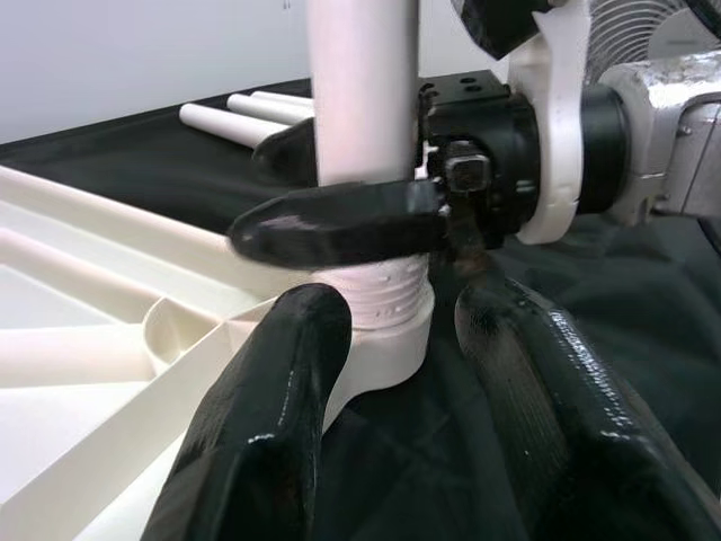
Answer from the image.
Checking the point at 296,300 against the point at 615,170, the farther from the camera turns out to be the point at 615,170.
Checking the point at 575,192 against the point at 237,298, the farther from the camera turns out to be the point at 237,298.
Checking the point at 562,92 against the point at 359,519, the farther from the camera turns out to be the point at 359,519.
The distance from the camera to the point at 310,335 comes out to 8 centimeters.
